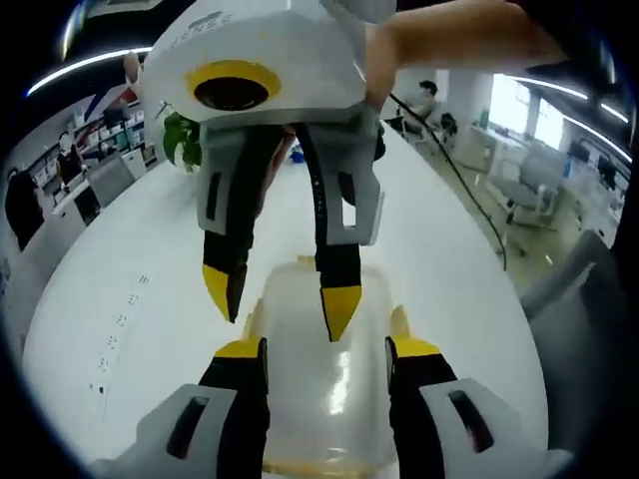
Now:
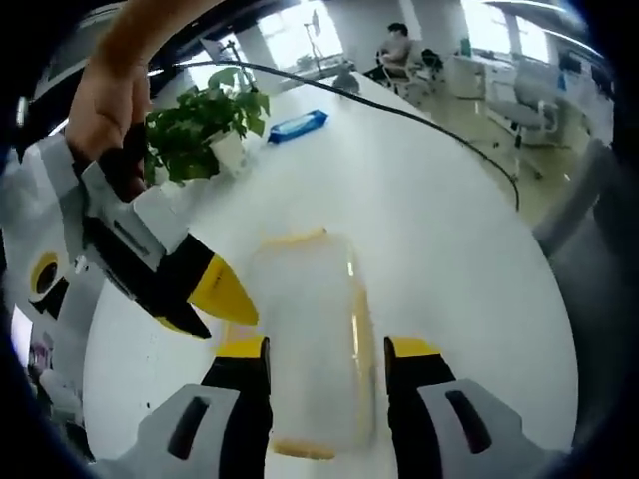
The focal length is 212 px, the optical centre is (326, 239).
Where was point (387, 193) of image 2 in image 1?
[403, 241]
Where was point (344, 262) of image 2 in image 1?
hidden
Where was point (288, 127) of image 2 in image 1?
hidden
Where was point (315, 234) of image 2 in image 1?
hidden
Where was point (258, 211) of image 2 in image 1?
[272, 222]
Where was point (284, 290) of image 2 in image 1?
[293, 309]
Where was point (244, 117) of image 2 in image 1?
hidden
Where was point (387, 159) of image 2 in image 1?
[405, 210]
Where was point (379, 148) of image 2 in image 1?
[398, 198]
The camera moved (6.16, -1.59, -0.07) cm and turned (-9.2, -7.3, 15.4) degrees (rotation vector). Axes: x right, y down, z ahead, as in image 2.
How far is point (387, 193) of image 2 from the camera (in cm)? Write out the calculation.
In image 1: (403, 241)
Lens distortion: small
Corrected for the turn = (403, 241) rotated by (9.2, 7.3, -15.4) degrees = (430, 180)
Disparity in x = 430 - 387 = 43 px
Pixels from centre = 430 - 326 = 104 px
Depth = (focal length * move right - pixels from centre * move ahead) / disparity = (212 * 6.16 - 104 * (-0.07)) / 43 = (1305.92 - (-7.28)) / 43 = 1313.2 / 43 = 30.5 cm
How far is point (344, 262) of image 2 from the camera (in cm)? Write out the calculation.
In image 1: hidden, so can't triangulate
Depth by eye ~ 24.9 cm
